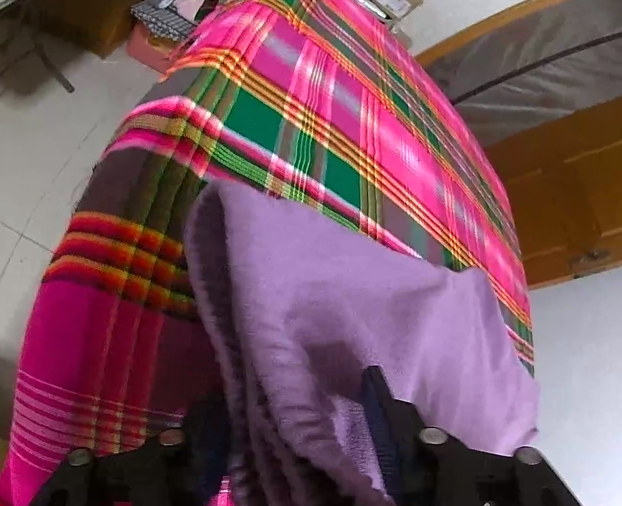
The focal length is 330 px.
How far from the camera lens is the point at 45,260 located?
56.3cm

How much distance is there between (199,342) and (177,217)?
5.5 cm

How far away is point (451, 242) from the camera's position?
1.114ft

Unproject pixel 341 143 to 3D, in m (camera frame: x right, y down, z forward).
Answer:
(0.023, -0.083, 0.241)

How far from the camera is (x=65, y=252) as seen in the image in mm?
103

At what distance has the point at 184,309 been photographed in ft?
0.42

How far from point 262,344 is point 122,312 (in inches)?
2.18

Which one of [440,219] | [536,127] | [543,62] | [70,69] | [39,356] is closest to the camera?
[39,356]

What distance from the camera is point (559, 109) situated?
129.3 centimetres

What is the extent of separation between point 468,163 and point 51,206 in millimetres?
883

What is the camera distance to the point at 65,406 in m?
0.08

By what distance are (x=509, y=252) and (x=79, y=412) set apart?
669mm

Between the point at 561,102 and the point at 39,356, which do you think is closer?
the point at 39,356

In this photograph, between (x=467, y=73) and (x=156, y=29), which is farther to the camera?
(x=467, y=73)

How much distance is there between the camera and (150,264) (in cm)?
12.3

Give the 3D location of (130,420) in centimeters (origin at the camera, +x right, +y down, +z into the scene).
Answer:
(-6.7, 6.0, 9.8)

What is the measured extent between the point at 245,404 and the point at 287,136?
0.16 meters

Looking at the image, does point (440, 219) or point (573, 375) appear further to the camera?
point (573, 375)

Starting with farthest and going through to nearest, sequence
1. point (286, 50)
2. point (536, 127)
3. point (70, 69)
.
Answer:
point (536, 127), point (70, 69), point (286, 50)

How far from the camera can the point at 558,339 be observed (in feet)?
3.27

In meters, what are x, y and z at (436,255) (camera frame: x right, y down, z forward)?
(0.120, 0.001, 0.302)

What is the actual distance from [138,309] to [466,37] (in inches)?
55.45

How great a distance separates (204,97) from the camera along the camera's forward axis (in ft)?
0.53
